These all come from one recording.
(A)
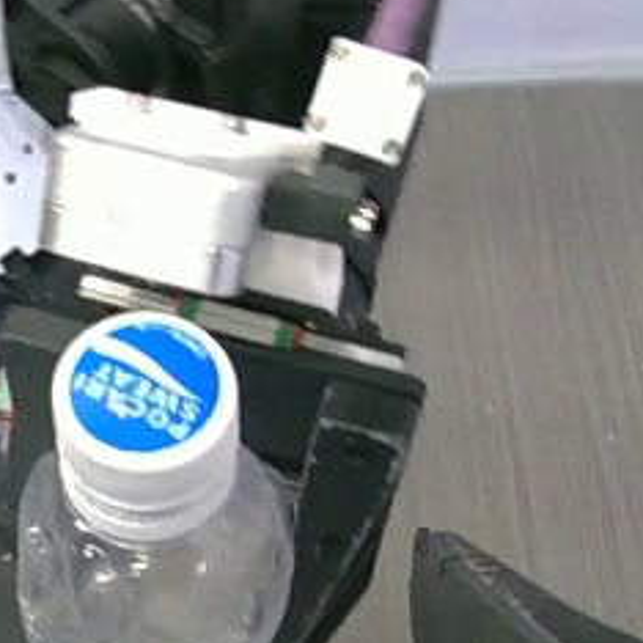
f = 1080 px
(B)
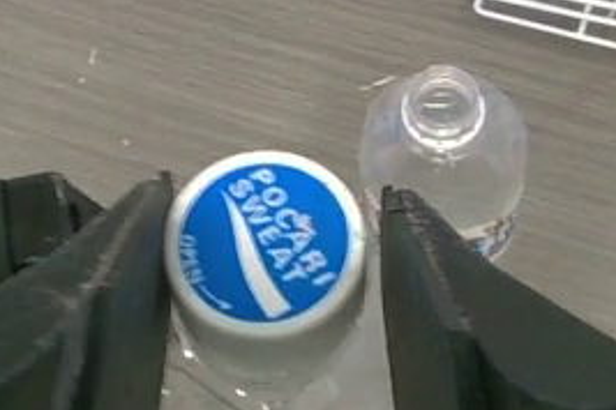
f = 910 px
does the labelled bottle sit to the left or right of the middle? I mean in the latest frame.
Right
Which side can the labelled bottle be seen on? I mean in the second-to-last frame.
Left
